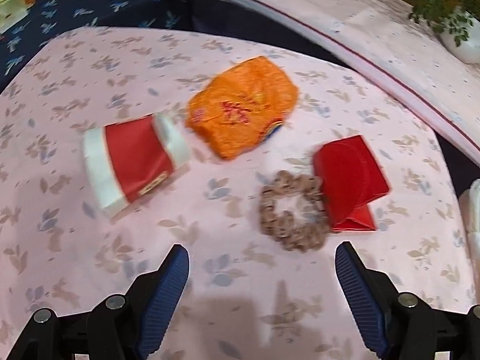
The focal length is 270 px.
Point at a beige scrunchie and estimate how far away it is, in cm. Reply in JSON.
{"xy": [291, 212], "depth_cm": 22.7}
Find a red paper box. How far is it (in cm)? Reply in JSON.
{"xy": [348, 181], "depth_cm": 22.9}
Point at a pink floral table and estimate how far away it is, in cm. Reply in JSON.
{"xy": [37, 241], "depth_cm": 17.7}
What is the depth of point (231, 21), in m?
0.597
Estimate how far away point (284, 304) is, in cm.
20.0
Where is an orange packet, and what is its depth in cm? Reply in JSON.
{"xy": [244, 106], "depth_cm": 27.4}
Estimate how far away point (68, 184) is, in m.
0.213
